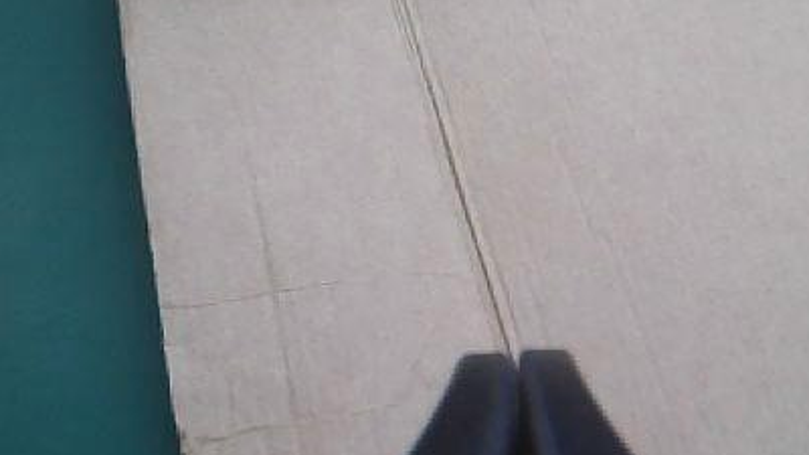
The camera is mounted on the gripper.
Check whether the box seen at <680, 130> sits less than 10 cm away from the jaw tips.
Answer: no
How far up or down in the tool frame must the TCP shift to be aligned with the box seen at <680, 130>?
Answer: down: 3.6 cm
